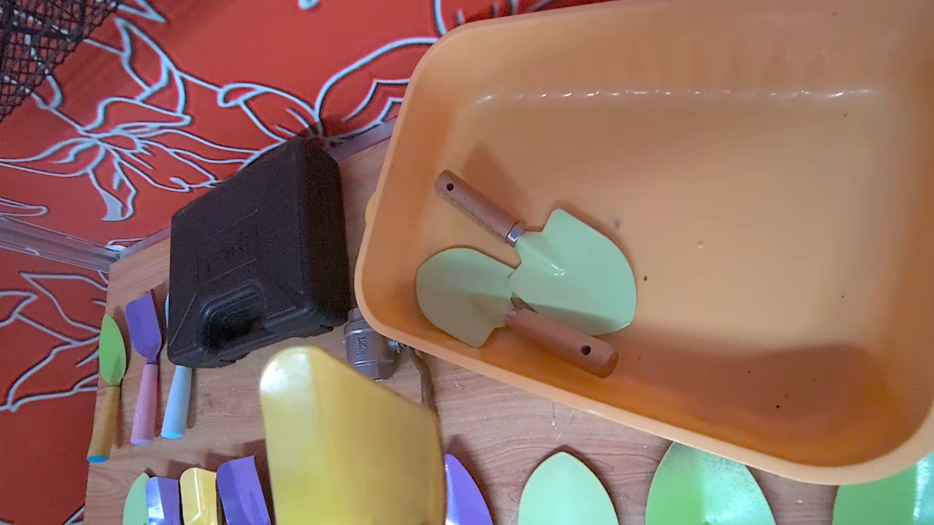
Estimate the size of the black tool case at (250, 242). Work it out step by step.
Actual size ≈ 18.8 cm
Edges: (243, 168), (262, 346)
Size in the image = √((262 − 243)² + (346 − 168)²) = 179 px
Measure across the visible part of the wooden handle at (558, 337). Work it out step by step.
Actual size ≈ 8.9 cm
Edges: (509, 313), (615, 366)
Size in the image = √((615 − 509)² + (366 − 313)²) = 119 px
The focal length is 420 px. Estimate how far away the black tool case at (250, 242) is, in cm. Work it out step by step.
Depth = focal length × actual size ÷ size in the image = 420 × 18.8 ÷ 179 = 44.1 cm
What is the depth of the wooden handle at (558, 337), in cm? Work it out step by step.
Depth = focal length × actual size ÷ size in the image = 420 × 8.9 ÷ 119 = 31.4 cm
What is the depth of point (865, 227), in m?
0.253
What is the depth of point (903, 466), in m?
0.183
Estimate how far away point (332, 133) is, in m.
0.504
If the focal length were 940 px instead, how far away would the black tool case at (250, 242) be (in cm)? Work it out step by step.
Depth = focal length × actual size ÷ size in the image = 940 × 18.8 ÷ 179 = 98.7 cm
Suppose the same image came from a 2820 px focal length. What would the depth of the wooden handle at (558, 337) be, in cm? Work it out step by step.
Depth = focal length × actual size ÷ size in the image = 2820 × 8.9 ÷ 119 = 210.9 cm
